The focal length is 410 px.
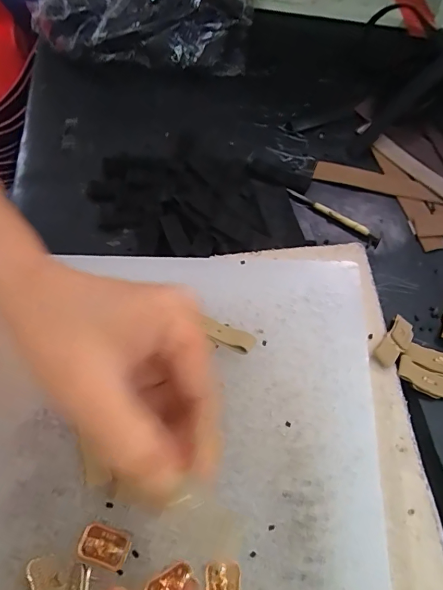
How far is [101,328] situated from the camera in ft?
0.518

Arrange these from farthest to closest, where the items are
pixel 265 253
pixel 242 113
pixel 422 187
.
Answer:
pixel 242 113 > pixel 422 187 > pixel 265 253

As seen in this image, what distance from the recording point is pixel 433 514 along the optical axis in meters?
0.241

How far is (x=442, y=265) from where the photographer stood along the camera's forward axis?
1.143 feet

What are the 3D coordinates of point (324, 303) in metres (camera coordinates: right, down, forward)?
(0.073, 0.007, 0.291)

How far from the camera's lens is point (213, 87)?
1.513ft

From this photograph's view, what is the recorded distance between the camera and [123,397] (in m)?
0.154

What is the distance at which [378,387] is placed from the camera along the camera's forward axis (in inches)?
11.04

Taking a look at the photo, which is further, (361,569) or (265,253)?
(265,253)

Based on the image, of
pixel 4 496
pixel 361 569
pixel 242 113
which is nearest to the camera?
pixel 361 569

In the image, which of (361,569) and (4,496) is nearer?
(361,569)

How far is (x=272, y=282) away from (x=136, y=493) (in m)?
0.182

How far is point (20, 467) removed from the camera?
0.247m

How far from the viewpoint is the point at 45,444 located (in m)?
0.253

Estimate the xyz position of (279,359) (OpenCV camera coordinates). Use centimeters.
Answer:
(3.9, 4.4, 27.3)

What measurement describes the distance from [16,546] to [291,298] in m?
0.226

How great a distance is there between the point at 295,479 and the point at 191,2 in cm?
47.0

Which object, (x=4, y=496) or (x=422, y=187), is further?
(x=422, y=187)

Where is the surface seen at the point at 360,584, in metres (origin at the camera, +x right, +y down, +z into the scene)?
(0.075, 0.155, 0.210)

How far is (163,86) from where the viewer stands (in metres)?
0.474

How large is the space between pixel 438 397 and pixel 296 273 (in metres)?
0.137

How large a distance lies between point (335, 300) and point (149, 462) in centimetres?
18.5

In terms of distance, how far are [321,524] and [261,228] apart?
0.754 feet
